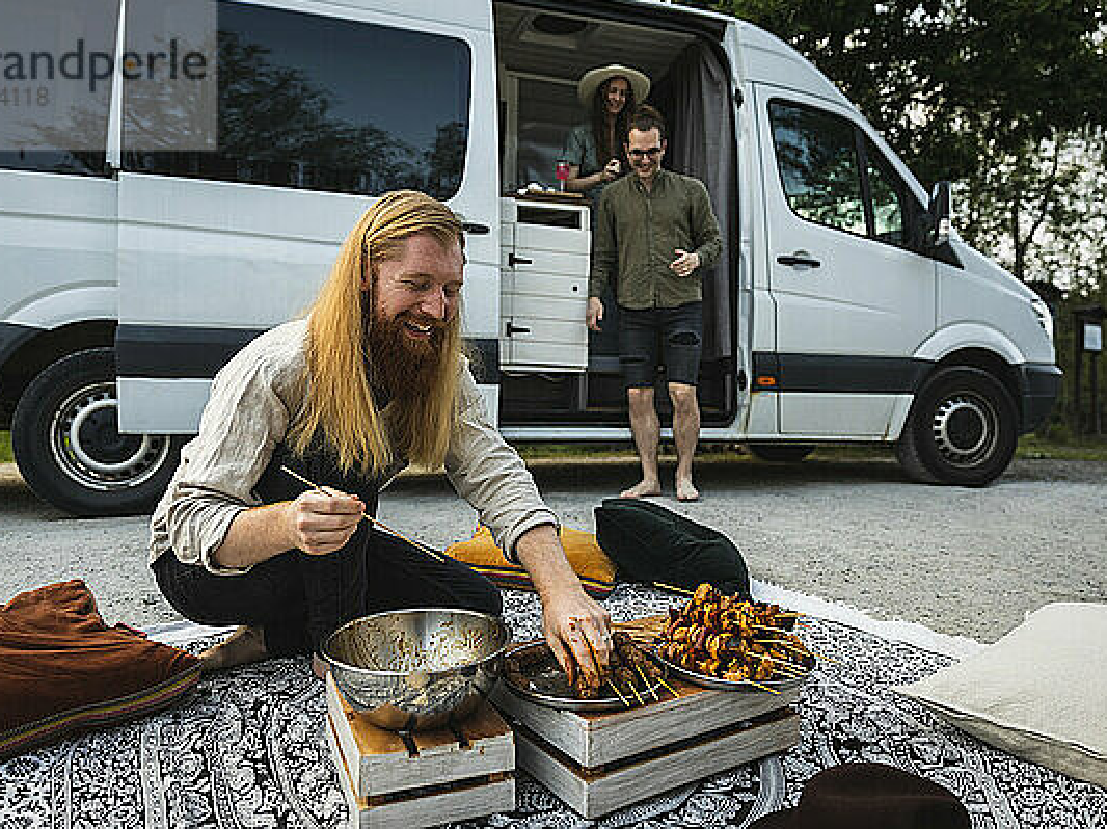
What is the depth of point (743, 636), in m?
1.432
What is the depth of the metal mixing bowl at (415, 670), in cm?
141.2
